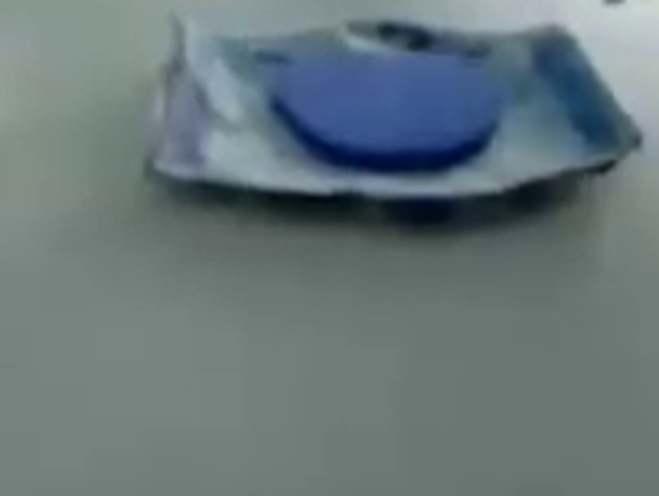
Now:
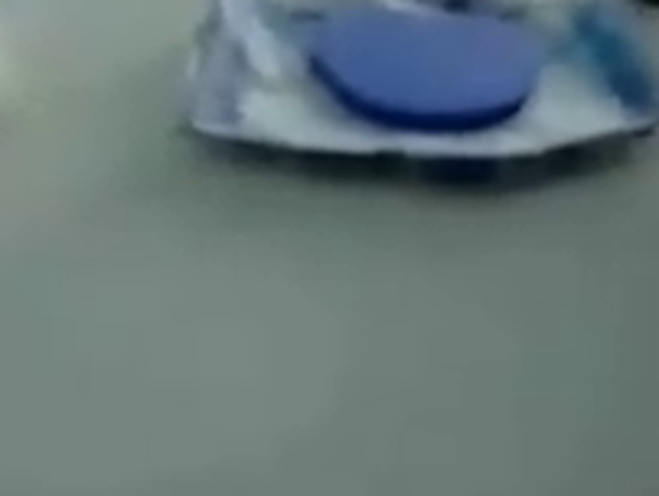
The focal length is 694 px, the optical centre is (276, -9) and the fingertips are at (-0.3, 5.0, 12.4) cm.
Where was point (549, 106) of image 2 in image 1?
[511, 144]
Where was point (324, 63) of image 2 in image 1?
[286, 105]
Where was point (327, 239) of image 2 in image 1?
[289, 279]
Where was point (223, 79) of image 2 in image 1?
[186, 121]
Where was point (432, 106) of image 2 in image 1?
[393, 145]
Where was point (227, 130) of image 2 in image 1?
[189, 171]
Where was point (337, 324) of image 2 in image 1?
[298, 362]
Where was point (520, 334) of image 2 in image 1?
[482, 370]
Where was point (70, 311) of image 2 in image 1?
[38, 346]
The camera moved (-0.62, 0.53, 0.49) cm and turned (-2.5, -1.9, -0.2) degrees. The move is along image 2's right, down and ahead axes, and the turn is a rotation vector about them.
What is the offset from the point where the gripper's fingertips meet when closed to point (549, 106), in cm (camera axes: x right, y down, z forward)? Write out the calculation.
Match in image 1: (511, 144)
Lens distortion: too large to triangulate
Estimated depth ~ 28.6 cm
Right of the camera ~ 12.0 cm
Down from the camera ~ 5.0 cm
Offset = (right, down, depth) - fingertips = (12.0, 5.0, 28.6) - (-0.3, 5.0, 12.4) = (12.3, 0.0, 16.2) cm
Between the fingers? no
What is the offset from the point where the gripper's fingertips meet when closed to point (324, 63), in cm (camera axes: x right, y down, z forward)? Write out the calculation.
Match in image 1: (286, 105)
Lens distortion: small
Corrected for the turn = (286, 105) rotated by (2.5, 1.9, 0.2) degrees = (309, 74)
Parallax in x = 309 - 324 = -15 px
Pixels from centre = 309 - 276 = 33 px
Depth = (focal length * move right - pixels from centre * move ahead) / parallax = (694 * (-0.62) - 33 * 0.49) / (-15) = (-430.28 - 16.17) / (-15) = -446.45 / (-15) = 29.8 cm
Right of the camera = (x - centre x) * depth / focal length = (324 - 276) * 29.8 / 694 = 2.1 cm
Down from the camera = (y - centre y) * depth / focal length = (63 - (-9)) * 29.8 / 694 = 3.1 cm
Offset = (right, down, depth) - fingertips = (2.1, 3.1, 29.8) - (-0.3, 5.0, 12.4) = (2.4, -1.9, 17.4) cm
Between the fingers? no
